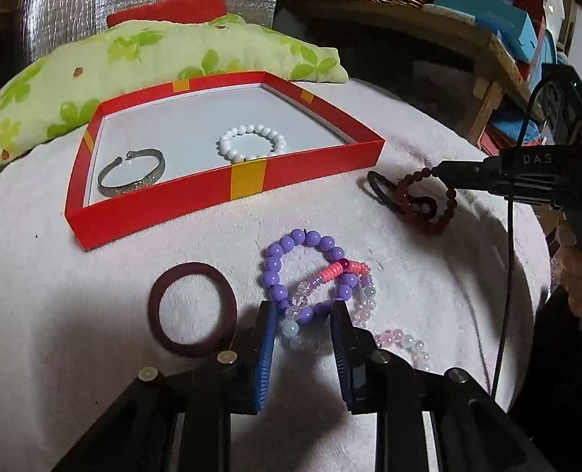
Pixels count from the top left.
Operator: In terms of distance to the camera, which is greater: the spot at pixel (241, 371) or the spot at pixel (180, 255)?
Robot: spot at pixel (180, 255)
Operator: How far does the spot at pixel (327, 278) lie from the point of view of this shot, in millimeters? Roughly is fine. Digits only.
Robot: 144
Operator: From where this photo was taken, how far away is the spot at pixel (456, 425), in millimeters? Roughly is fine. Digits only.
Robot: 42
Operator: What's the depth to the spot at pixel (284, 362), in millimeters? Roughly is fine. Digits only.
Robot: 113
